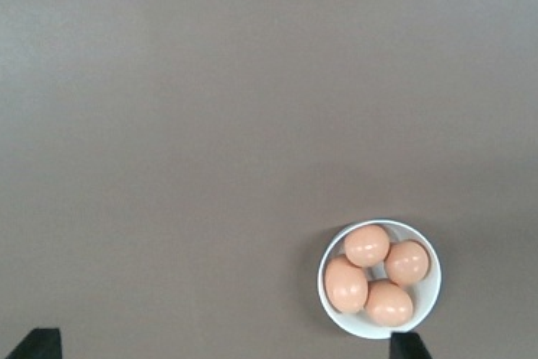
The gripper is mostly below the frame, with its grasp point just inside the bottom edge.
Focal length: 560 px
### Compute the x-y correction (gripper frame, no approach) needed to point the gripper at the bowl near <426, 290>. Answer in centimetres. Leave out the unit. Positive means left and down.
(-17.0, 13.1)

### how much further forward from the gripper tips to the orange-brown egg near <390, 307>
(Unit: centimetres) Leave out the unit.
34.7

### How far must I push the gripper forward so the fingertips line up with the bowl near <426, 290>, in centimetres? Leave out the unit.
37.0

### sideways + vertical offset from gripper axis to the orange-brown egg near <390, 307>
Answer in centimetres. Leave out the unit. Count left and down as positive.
(-13.0, 13.9)

